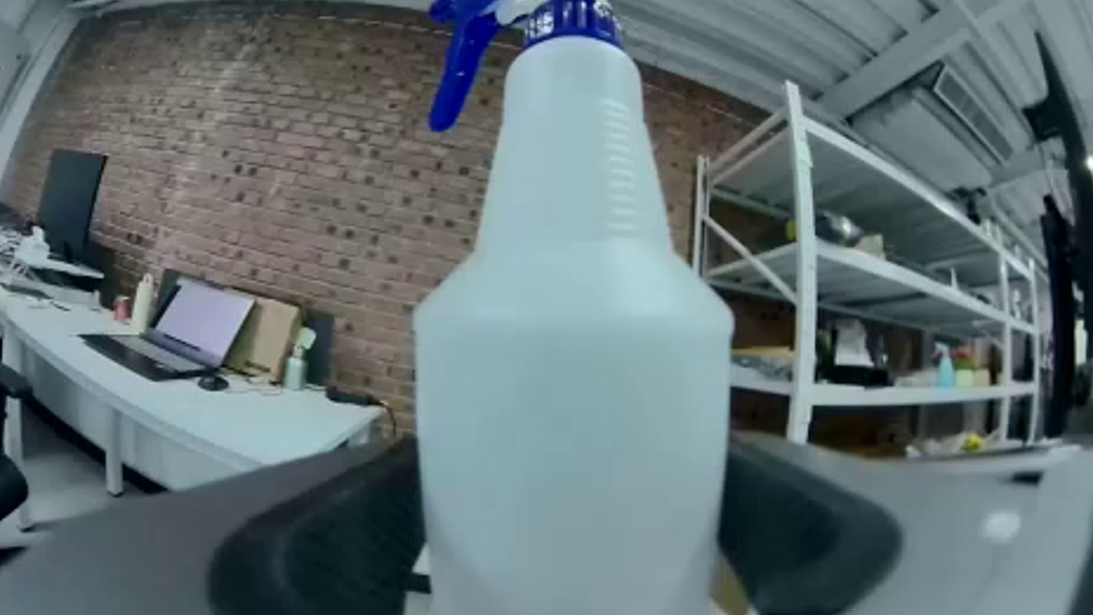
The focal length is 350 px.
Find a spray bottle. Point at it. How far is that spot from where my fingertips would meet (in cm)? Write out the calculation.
Where the fingertips would meet: at (585, 425), depth ≈ 11.0 cm
Spray bottle: at (571, 349), depth ≈ 5.5 cm
Ahead = object depth − fingertip depth = 5.5 − 11.0 = -5.5 cm
Right of the fingertips ≈ -0.6 cm
Down from the fingertips ≈ -3.9 cm
Total distance = √(ahead² + right² + down²) = √((-5.5)² + (-0.6)² + (-3.9)²) = 6.8 cm
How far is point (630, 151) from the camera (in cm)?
7.7
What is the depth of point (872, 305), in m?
1.397
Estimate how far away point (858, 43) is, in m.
1.525
